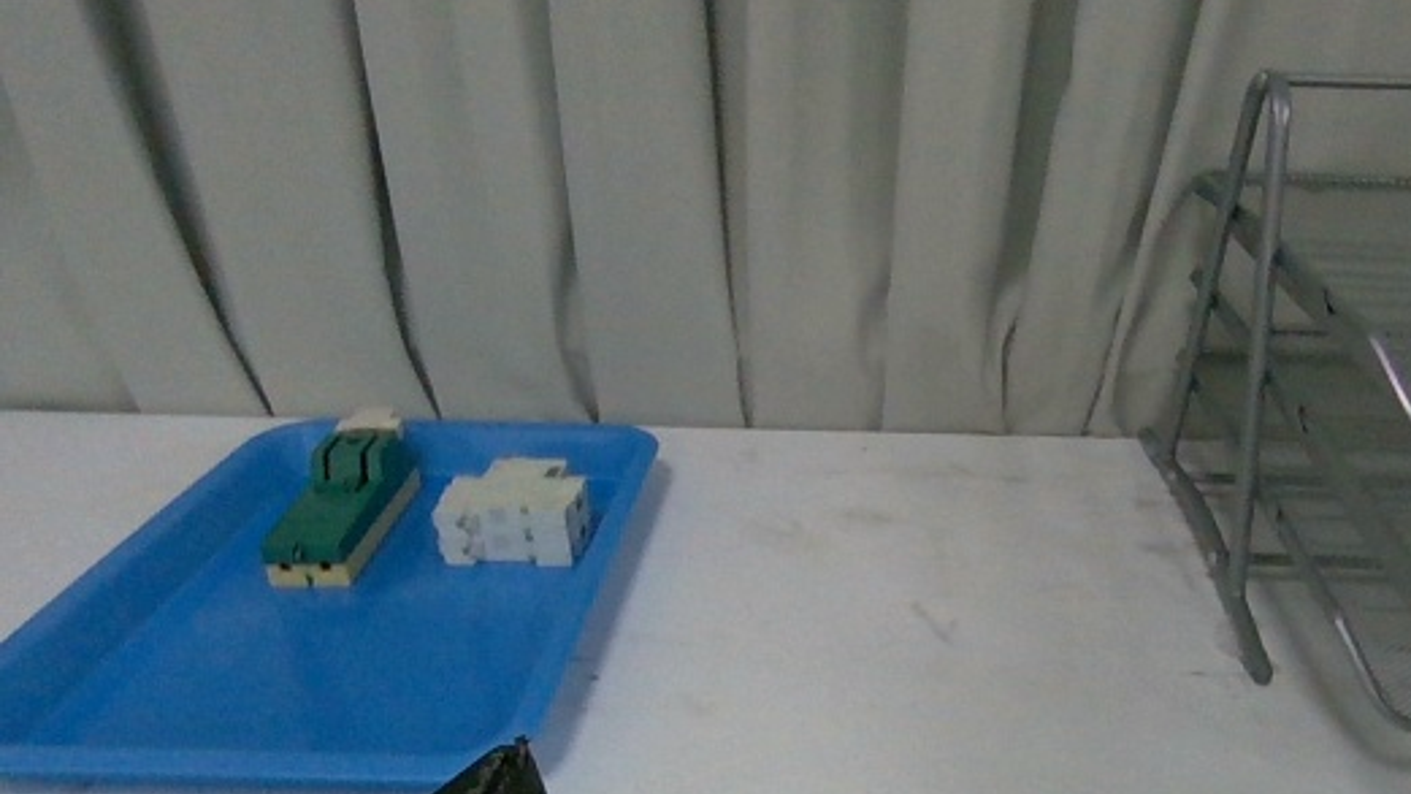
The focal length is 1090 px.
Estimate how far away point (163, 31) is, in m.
0.609
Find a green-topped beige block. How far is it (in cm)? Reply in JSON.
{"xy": [342, 502], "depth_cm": 60.8}
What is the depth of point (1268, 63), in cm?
60.4
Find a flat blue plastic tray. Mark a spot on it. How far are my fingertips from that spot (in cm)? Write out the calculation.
Where the fingertips would meet: at (960, 756), depth ≈ 10.2 cm
Flat blue plastic tray: at (190, 659), depth ≈ 53.4 cm
Forward = object depth − fingertip depth = 53.4 − 10.2 = 43.2 cm
Right of the fingertips ≈ -34.5 cm
Down from the fingertips ≈ 4.4 cm
Distance = √(forward² + right² + down²) = √(43.2² + (-34.5)² + 4.4²) = 55.5 cm
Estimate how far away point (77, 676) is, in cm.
51.5
